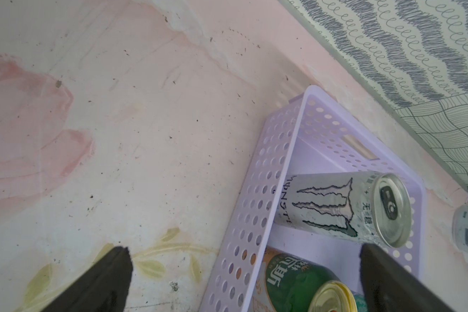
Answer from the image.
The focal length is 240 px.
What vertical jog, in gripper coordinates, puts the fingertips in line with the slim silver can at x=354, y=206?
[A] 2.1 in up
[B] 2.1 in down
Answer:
[B]
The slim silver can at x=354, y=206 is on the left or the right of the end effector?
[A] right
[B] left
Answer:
[A]
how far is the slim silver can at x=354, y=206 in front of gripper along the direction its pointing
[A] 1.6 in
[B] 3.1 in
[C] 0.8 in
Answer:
[B]
